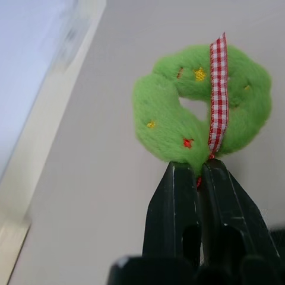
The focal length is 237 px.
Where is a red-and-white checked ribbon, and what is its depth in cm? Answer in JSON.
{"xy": [218, 90], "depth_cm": 9.8}
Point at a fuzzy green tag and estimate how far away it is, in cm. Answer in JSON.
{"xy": [162, 119], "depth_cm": 9.7}
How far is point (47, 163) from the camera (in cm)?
38.9
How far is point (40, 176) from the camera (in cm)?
38.8
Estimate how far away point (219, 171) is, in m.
0.083
